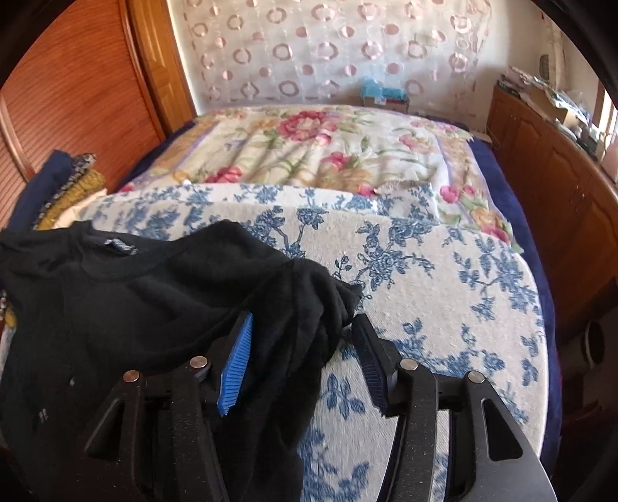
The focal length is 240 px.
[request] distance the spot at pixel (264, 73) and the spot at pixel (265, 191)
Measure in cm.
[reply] 166.4
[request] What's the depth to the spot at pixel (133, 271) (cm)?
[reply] 14.8
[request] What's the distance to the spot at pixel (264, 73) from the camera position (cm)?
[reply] 140.3
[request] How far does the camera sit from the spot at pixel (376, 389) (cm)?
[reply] 7.2
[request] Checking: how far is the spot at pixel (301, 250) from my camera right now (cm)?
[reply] 15.8
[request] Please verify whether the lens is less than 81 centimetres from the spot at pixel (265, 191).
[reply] yes
